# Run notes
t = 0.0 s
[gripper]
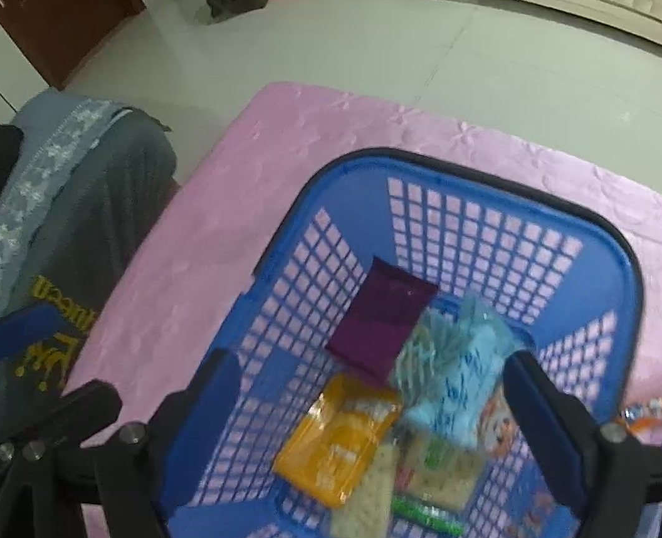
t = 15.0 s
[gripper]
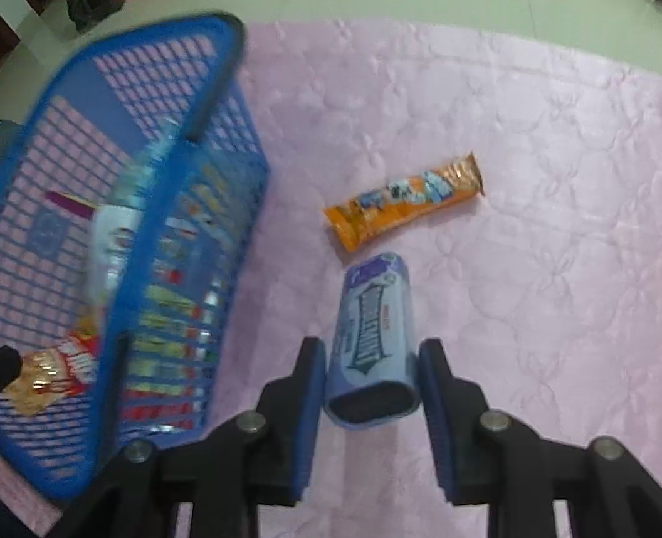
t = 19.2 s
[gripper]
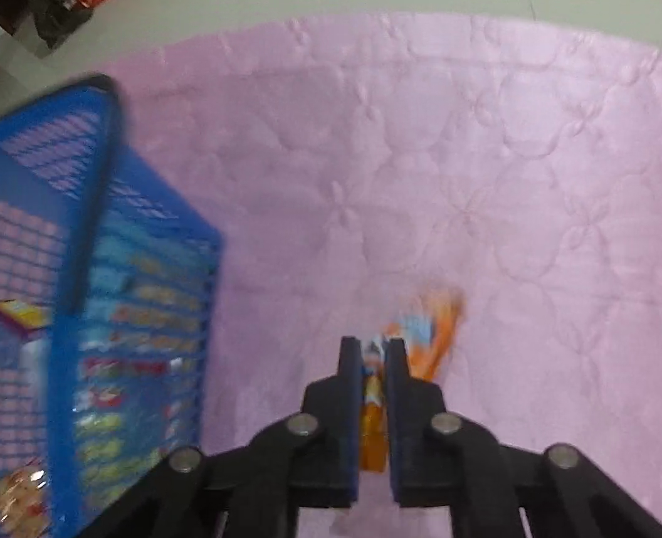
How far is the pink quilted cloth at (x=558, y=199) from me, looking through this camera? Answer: 0.193 m or so.
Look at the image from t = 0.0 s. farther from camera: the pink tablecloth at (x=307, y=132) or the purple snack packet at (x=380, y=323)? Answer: The pink tablecloth is the farther one.
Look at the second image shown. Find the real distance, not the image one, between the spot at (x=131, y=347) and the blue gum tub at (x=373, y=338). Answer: It comes to 0.093 m.
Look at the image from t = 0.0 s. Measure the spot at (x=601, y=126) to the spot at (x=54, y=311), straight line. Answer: 1.093 m or so.
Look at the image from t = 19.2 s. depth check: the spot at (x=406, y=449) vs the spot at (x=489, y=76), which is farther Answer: Looks like the spot at (x=489, y=76).
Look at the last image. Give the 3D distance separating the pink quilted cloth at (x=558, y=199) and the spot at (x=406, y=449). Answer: Best guess: 0.182 m.
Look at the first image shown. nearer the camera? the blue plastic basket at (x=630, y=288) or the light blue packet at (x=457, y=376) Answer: That would be the blue plastic basket.
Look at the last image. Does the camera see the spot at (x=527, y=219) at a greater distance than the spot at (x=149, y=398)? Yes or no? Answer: yes
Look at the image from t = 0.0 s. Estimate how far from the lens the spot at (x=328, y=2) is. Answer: Roughly 1.273 m.
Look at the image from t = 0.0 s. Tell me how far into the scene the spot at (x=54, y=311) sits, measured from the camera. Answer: 0.152 m.
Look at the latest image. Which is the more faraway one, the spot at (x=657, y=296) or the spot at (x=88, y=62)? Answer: The spot at (x=88, y=62) is farther.
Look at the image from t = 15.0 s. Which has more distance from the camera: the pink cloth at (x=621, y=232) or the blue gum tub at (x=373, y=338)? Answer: The pink cloth, it's more distant.
